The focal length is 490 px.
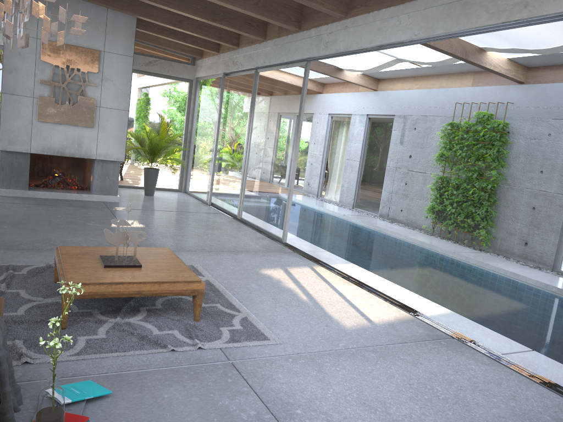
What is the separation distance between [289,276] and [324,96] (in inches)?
383

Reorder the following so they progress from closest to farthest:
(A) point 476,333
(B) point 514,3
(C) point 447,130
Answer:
(B) point 514,3 → (A) point 476,333 → (C) point 447,130

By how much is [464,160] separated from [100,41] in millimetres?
7074

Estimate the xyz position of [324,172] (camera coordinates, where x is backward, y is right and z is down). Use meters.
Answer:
(-14.31, 1.27, -1.14)

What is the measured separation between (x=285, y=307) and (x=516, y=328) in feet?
8.10

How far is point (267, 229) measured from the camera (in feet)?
26.3

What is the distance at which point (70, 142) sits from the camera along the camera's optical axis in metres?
8.63

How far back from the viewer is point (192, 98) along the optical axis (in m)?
11.6

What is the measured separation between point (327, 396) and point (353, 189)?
33.2 ft

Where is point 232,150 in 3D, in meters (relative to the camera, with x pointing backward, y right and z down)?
(-9.54, -0.96, -1.19)

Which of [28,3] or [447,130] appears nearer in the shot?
[28,3]

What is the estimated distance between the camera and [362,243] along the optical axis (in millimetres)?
8620

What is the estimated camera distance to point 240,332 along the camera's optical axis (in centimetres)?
385

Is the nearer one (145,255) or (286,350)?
(286,350)

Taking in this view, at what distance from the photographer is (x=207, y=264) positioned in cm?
571

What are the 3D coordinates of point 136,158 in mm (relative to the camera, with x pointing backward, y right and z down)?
(-11282, -3365, -1215)

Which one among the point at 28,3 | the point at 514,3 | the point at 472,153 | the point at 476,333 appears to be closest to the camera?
the point at 28,3

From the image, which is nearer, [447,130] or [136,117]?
[447,130]

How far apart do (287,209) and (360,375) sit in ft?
13.9

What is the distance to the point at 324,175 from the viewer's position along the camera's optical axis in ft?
46.9

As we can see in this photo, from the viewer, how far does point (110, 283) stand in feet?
11.8

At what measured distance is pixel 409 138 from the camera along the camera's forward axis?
11.1 metres

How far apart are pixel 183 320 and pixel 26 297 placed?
1310 mm
